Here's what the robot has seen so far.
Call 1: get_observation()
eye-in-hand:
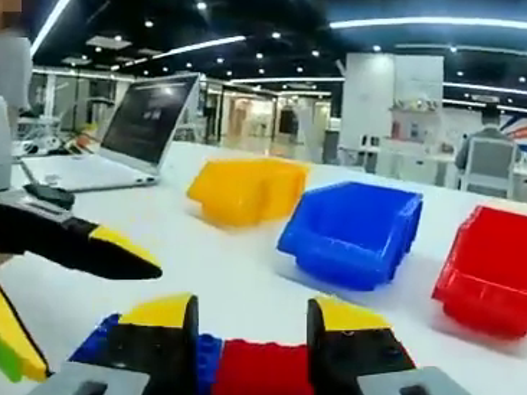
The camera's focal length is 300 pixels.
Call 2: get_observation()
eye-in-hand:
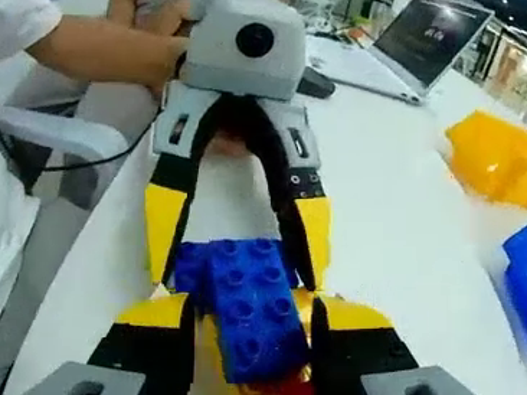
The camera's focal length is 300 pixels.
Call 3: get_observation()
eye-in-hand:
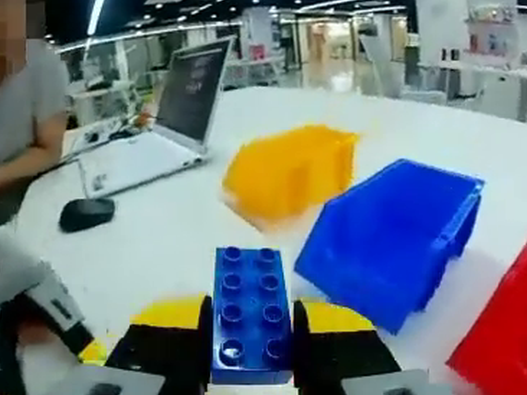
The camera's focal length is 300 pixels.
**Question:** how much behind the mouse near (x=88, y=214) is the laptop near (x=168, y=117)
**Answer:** By about 0.35m.

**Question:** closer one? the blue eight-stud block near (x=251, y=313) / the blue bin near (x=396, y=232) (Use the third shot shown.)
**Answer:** Closer: the blue eight-stud block

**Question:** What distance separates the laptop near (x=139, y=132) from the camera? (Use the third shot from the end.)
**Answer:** Around 0.69m.

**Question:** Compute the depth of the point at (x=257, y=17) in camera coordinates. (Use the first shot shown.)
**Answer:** 3.88m, roughly.

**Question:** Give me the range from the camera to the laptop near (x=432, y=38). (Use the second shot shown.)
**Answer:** About 0.52m from the camera.

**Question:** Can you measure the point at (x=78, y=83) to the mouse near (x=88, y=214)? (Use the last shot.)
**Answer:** It's about 5.89m.

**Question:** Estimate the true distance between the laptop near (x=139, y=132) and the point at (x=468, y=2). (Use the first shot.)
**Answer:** It's about 3.76m.

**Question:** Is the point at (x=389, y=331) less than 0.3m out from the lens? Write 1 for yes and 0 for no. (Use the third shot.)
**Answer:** 1

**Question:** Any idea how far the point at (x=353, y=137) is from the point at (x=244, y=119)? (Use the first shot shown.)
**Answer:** Around 1.80m, point to point.

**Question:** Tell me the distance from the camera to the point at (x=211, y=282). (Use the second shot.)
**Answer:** The camera is 0.12m from the point at (x=211, y=282).

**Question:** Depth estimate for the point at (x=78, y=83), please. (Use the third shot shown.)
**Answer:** 4.76m from the camera.

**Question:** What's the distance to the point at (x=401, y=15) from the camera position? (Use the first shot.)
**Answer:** The point at (x=401, y=15) sits about 3.14m away.

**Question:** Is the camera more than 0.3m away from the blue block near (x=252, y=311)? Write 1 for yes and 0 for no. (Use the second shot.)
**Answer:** 0

